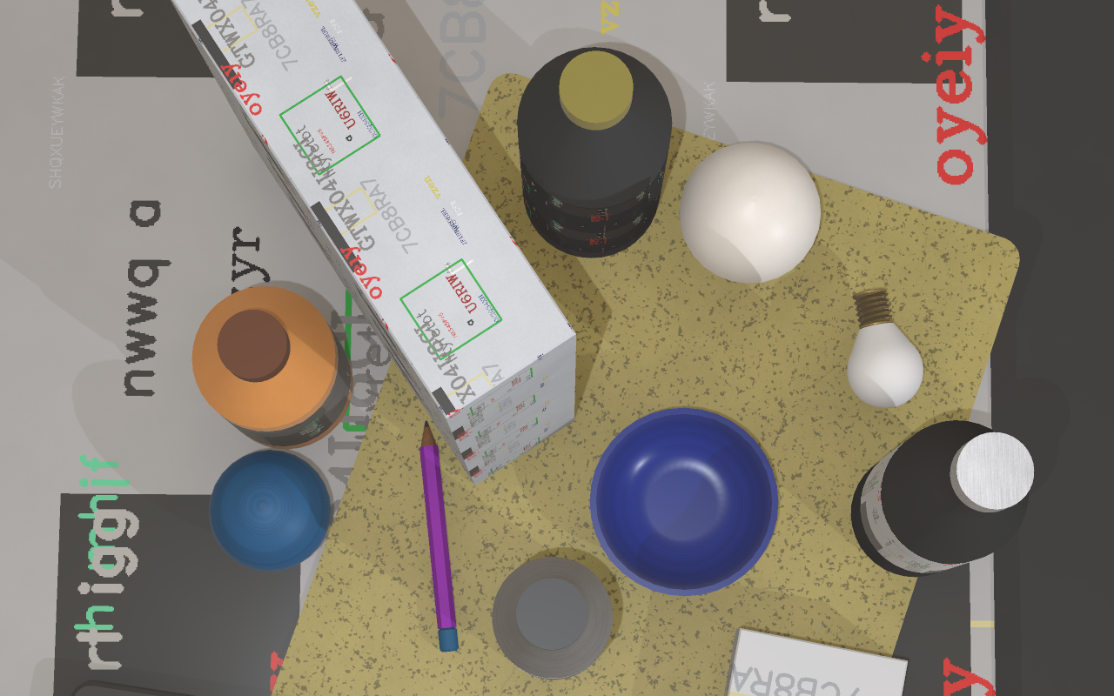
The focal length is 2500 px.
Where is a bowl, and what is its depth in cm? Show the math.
Position in the image: (684, 502)
Endpoints: (590, 501), (777, 501)
Size in the image = 777 - 590 = 187 px
Real size ≈ 8.8 cm
Depth = focal length × real size / size in the image = 2500 × 8.8 / 187 = 117.6 cm
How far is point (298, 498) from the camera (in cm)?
114.7
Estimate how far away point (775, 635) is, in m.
1.159
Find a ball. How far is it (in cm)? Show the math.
Position in the image: (270, 511)
Endpoints: (227, 553), (312, 468)
Size in the image = √((312 - 227)² + (553 - 468)²) = 120 px
Real size ≈ 5.5 cm
Depth = focal length × real size / size in the image = 2500 × 5.5 / 120 = 114.6 cm
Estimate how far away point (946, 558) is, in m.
1.053
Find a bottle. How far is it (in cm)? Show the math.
Position in the image: (593, 150)
Endpoints: (520, 152), (667, 152)
Size in the image = 667 - 520 = 147 px
Real size ≈ 6.3 cm
Depth = focal length × real size / size in the image = 2500 × 6.3 / 147 = 107.1 cm
